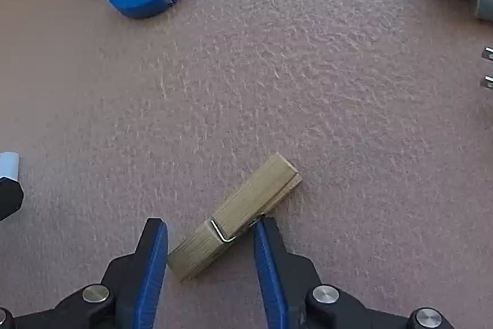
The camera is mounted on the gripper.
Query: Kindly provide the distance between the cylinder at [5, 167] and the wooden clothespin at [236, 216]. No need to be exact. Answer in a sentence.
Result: It comes to 14 cm.
